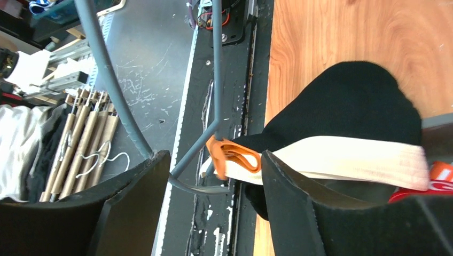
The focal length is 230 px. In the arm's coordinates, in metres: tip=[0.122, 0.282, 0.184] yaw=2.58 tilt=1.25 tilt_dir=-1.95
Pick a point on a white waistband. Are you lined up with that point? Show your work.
White waistband: pixel (331, 160)
Going straight down, the gripper lands at: (224, 159)
Offset right in the picture ≈ 0.063 m
Offset up in the picture ≈ 0.008 m
Picture right, in the arm's axes = (cos(yaw), sin(yaw)) = (cos(2.58), sin(2.58)) = (-0.846, 0.533)
Picture up, in the arm's axes = (-sin(yaw), cos(yaw)) = (-0.533, -0.846)
Move = offset right × picture right + offset up × picture up = 0.063 × (-0.846, 0.533) + 0.008 × (-0.533, -0.846) = (-0.058, 0.027) m
Target = tip + move = (0.122, 0.282) + (-0.058, 0.027) = (0.064, 0.309) m
Length of the move = √((-0.058)² + 0.027²) = 0.064 m
Lined up (within 0.02 m)? 0.064 ≥ 0.02, so no
